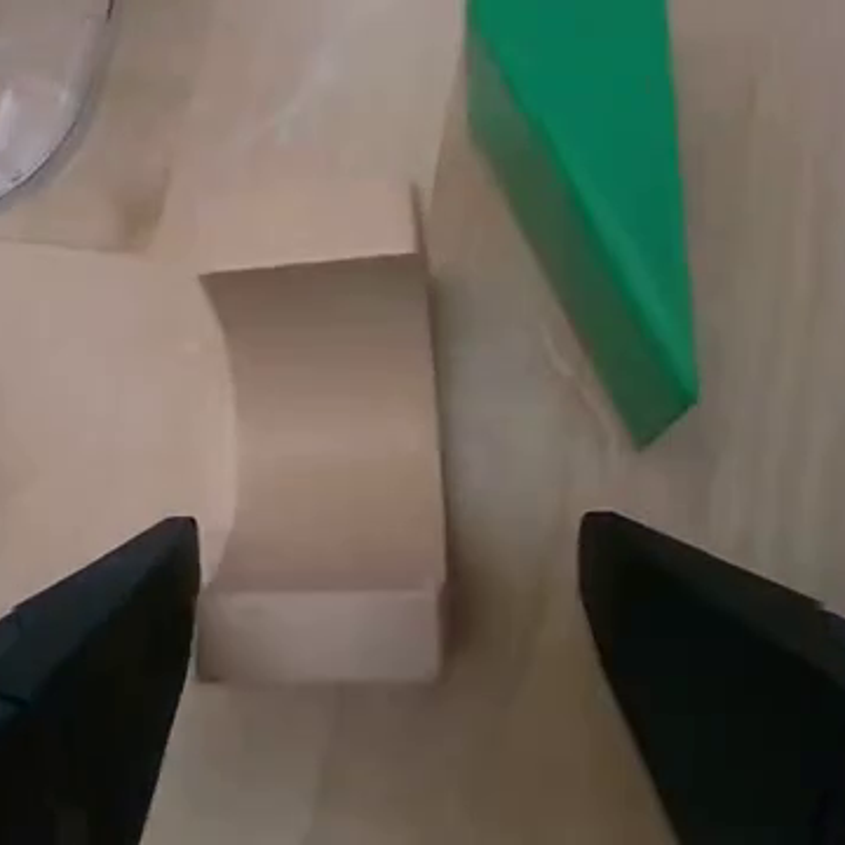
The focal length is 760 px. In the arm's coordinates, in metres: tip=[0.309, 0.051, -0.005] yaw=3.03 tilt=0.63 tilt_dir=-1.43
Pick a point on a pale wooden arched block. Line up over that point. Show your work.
Pale wooden arched block: at (325, 447)
Where the gripper would land: (388, 562)
Offset right in the image: about -0.008 m
Offset up in the image: about 0.016 m
Image right, in the arm's axes = (cos(yaw), sin(yaw)) = (cos(3.03), sin(3.03)) = (-0.994, 0.111)
Image up, in the arm's axes = (-sin(yaw), cos(yaw)) = (-0.111, -0.994)
Move = offset right * image right + offset up * image up = -0.008 * (-0.994, 0.111) + 0.016 * (-0.111, -0.994) = (0.006, -0.017) m
Goal = tip + move = (0.309, 0.051) + (0.006, -0.017) = (0.315, 0.034) m
Length of the move = sqrt(0.006^2 + (-0.017)^2) = 0.018 m
Lined up before moving (within 0.02 m)? 0.018 < 0.02, so yes
